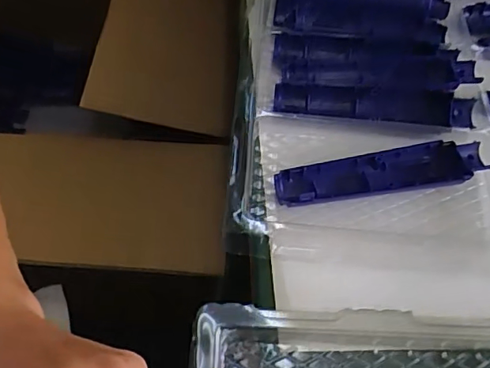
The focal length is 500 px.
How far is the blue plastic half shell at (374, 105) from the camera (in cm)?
43.4
